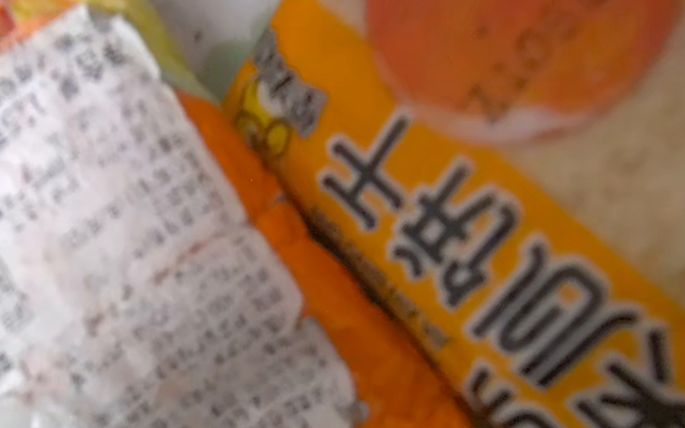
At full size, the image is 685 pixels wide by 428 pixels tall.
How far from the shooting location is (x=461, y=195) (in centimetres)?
6.7

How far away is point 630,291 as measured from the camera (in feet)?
0.20

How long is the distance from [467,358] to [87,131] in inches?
1.92

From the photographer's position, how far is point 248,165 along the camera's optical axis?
70 millimetres

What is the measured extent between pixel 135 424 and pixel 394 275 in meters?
0.03

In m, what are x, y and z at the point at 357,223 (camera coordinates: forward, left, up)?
(0.071, -0.001, -0.002)

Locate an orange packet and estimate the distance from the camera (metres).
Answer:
(88,306), 0.060 metres

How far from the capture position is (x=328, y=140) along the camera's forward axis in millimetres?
73

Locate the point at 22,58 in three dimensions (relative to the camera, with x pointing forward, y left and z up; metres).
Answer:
(0.065, 0.036, 0.017)

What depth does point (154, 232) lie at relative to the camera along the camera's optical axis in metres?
0.06

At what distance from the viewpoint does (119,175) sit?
0.06 metres

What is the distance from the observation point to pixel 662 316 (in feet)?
0.20

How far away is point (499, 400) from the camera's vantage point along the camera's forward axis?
6.5 cm

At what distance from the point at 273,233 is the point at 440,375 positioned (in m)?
0.03

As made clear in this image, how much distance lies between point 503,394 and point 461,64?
32 mm
